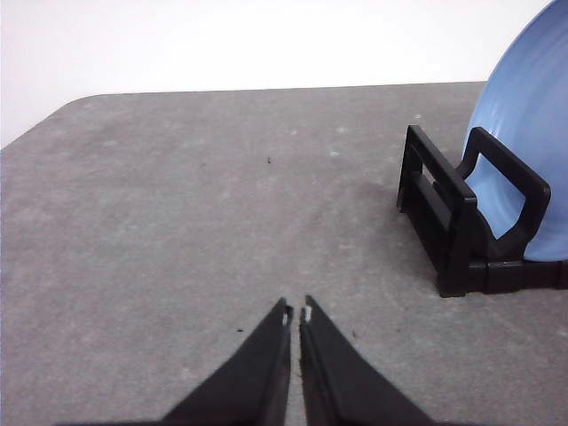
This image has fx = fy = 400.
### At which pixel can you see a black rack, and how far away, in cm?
(453,213), 25.4 cm

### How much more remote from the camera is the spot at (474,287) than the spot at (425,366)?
Seen from the camera, the spot at (474,287) lies further off than the spot at (425,366) by about 4.5 cm.

